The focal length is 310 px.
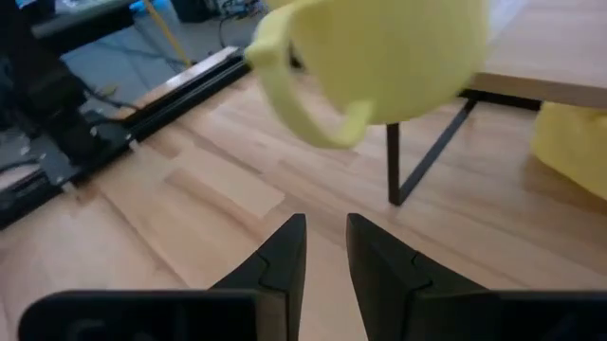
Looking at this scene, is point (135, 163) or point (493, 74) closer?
point (493, 74)

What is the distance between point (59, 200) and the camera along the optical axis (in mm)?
438

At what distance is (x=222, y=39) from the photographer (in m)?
3.674

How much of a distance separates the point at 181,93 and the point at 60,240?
332mm

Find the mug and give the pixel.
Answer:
(384, 51)

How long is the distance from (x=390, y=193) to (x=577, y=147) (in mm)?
159

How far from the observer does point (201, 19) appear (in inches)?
179.65

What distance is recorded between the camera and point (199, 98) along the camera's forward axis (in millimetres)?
579

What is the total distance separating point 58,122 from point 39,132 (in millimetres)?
31

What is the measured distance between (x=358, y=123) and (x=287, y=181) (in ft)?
0.783

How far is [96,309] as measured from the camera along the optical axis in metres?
0.035

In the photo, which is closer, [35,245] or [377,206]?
[377,206]

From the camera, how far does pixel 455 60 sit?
0.440 ft

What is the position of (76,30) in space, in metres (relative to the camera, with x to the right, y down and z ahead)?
(-0.573, -0.362, 0.773)

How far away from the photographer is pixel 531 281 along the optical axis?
0.731 ft

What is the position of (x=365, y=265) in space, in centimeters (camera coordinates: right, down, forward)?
(1.8, 2.6, 8.6)

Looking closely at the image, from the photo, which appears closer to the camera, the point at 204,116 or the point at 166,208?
the point at 166,208

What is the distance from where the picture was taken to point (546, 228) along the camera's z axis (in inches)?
9.87
